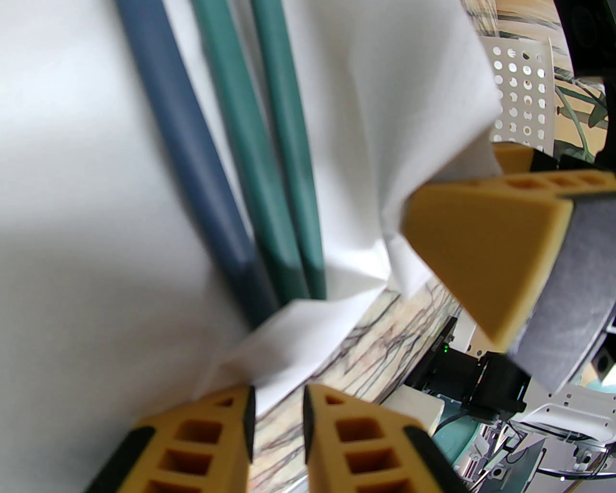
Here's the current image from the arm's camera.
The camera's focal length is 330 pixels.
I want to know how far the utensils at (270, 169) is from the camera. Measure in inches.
3 in
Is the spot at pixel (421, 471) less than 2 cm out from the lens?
no
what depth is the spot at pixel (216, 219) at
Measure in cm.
6 cm
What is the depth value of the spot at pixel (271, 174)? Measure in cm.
7 cm
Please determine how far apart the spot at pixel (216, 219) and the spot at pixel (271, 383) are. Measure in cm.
6 cm
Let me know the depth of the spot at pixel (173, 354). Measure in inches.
3 in
